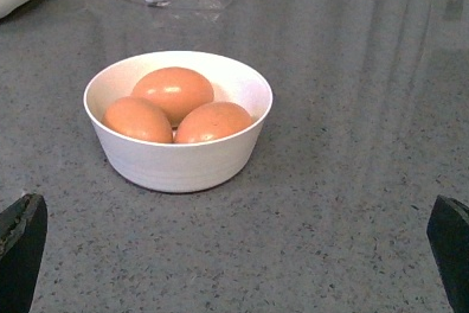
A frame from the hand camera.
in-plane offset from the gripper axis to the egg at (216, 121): 1 cm right, 8 cm down
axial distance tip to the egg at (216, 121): 16 cm
